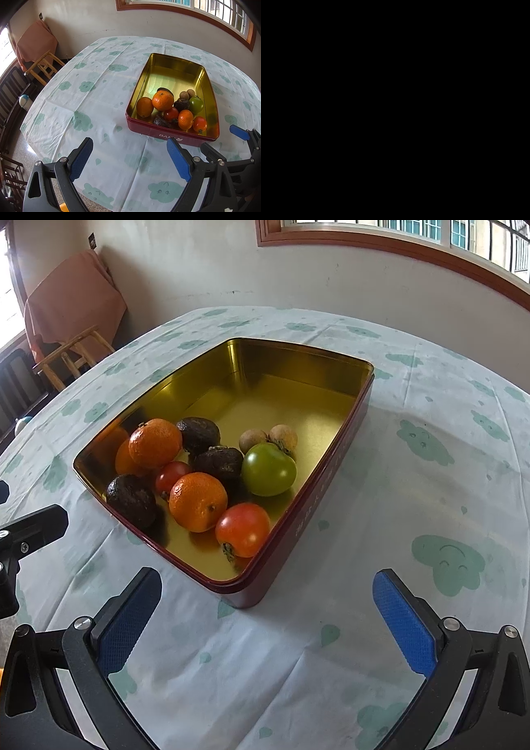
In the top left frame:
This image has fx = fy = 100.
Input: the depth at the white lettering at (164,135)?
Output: ~6.3 inches
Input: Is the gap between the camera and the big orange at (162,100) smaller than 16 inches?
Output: yes
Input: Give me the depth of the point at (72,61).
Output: ~15.9 inches
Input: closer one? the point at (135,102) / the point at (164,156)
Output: the point at (164,156)
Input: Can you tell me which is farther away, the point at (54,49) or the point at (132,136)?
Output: the point at (54,49)
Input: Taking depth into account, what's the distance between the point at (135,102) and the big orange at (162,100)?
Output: ~2.4 inches
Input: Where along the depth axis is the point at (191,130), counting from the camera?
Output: ~7.1 inches
